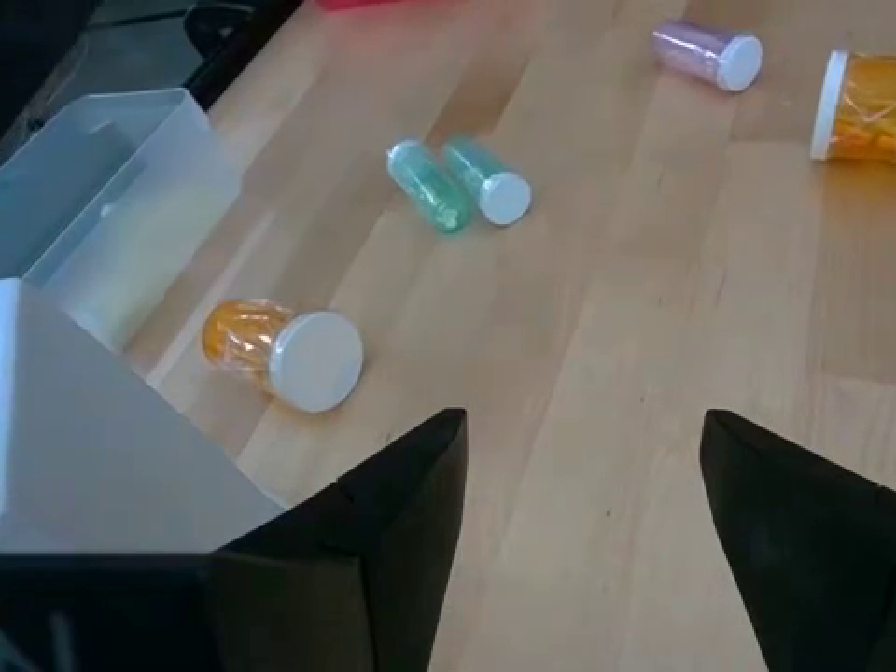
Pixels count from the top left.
The white cap located at (318,355) is the destination. Which way should the pink bottle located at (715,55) be pushed: left or right?
=> Left
If the robot picked up the pink bottle and carried it over to the white cap located at (318,355), would it move up or down in the image?
=> Down
With an aperture of 30 millimeters, is the gripper too narrow for the white cap located at (318,355)? Answer yes or no.
=> Yes
